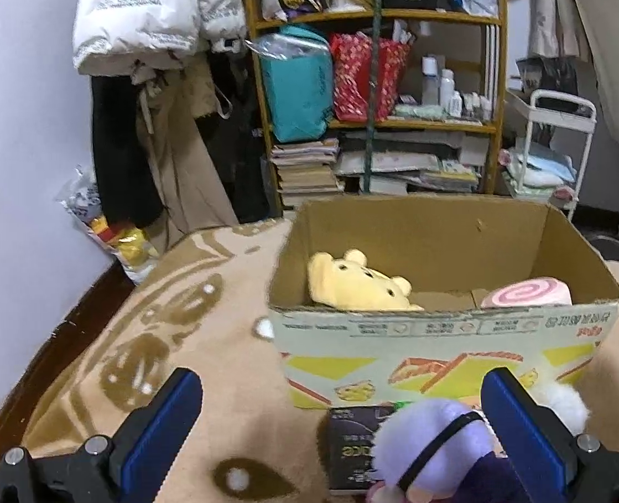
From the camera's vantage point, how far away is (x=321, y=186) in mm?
1037

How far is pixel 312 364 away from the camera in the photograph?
21.2cm

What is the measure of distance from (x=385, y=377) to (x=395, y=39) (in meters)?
0.87

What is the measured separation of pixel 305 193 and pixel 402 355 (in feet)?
2.96

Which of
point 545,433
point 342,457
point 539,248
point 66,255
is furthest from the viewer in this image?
point 66,255

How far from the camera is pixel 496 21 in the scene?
0.64 meters

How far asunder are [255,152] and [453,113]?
0.63 meters

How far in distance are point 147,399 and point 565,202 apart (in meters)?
0.97

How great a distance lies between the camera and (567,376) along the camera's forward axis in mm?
197

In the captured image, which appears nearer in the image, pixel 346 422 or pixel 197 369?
pixel 346 422

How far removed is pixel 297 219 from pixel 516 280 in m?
0.24

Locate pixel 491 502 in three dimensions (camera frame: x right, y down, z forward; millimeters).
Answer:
(82, 116, 109)

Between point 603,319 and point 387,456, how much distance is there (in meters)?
0.17

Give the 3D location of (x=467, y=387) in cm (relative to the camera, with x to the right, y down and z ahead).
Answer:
(11.2, 9.7, 21.0)

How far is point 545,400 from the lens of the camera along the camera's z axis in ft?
0.56

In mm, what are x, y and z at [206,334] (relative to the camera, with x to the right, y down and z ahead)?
(-107, 84, 334)

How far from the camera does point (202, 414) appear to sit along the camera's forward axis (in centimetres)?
25.7

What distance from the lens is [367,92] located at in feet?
2.77

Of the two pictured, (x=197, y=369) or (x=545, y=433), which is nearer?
(x=545, y=433)

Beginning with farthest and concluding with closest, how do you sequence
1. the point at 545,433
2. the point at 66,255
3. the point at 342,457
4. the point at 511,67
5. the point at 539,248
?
the point at 66,255
the point at 511,67
the point at 539,248
the point at 342,457
the point at 545,433

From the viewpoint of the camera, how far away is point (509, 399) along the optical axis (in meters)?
0.08

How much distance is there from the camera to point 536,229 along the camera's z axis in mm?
282

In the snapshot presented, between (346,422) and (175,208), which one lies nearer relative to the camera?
(346,422)
